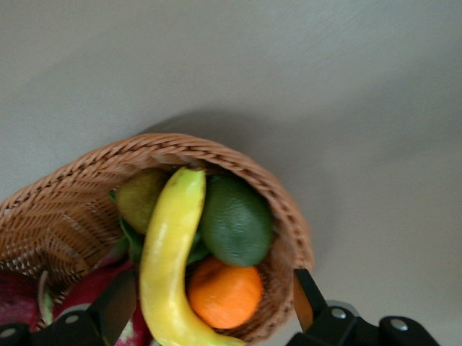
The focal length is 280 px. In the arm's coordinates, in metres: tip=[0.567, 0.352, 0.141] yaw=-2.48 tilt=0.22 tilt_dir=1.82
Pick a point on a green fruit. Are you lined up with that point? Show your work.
Green fruit: pixel (236, 219)
Going straight down, the gripper lands at: (225, 222)
Offset right in the image ≈ 0.008 m
Offset up in the image ≈ 0.002 m
Image right, in the arm's axes = (cos(yaw), sin(yaw)) = (cos(-2.48), sin(-2.48)) = (-0.789, -0.614)
Image up, in the arm's axes = (-sin(yaw), cos(yaw)) = (0.614, -0.789)
Move = offset right × image right + offset up × image up = 0.008 × (-0.789, -0.614) + 0.002 × (0.614, -0.789) = (-0.005, -0.006) m
New position = tip + move = (0.567, 0.352) + (-0.005, -0.006) = (0.562, 0.346) m
Distance to move = √((-0.005)² + (-0.006)²) = 0.008 m
Lined up (within 0.02 m)? 0.008 < 0.02, so yes
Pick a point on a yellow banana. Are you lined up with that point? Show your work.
Yellow banana: pixel (174, 324)
Going straight down, the gripper lands at: (225, 222)
Offset right in the image ≈ -0.042 m
Offset up in the image ≈ -0.084 m
Image right, in the arm's axes = (cos(yaw), sin(yaw)) = (cos(-2.48), sin(-2.48)) = (-0.789, -0.614)
Image up, in the arm's axes = (-sin(yaw), cos(yaw)) = (0.614, -0.789)
Move = offset right × image right + offset up × image up = -0.042 × (-0.789, -0.614) + (-0.084) × (0.614, -0.789) = (-0.018, 0.092) m
New position = tip + move = (0.567, 0.352) + (-0.018, 0.092) = (0.549, 0.444) m
Distance to move = √((-0.018)² + 0.092²) = 0.094 m
Lined up (within 0.02 m)? 0.094 ≥ 0.02, so no
